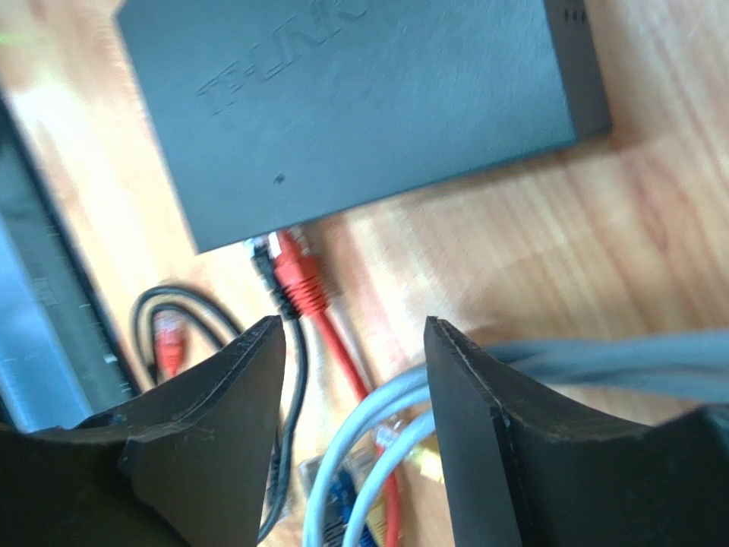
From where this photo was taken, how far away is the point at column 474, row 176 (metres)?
about 0.140m
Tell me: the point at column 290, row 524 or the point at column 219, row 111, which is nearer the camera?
the point at column 219, row 111
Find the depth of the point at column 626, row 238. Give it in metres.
about 0.119m
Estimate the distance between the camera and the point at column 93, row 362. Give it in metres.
about 0.423m
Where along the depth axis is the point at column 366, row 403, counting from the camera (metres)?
about 0.179m
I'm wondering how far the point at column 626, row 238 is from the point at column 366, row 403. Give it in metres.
about 0.103m
